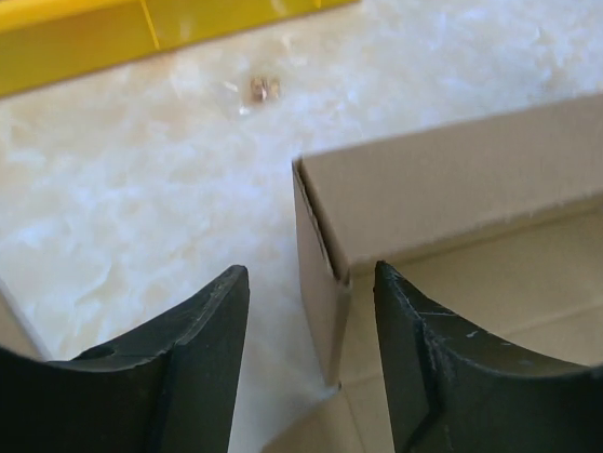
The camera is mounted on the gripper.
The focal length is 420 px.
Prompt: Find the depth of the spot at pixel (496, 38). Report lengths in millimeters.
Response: 317 millimeters.

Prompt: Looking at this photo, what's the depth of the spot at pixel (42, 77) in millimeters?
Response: 278 millimeters.

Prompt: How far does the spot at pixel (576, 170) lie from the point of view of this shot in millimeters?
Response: 132 millimeters.

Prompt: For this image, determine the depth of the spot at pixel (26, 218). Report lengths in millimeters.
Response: 234 millimeters.

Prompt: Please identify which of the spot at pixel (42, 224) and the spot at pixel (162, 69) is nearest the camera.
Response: The spot at pixel (42, 224).

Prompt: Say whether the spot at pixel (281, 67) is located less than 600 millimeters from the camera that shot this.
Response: Yes.

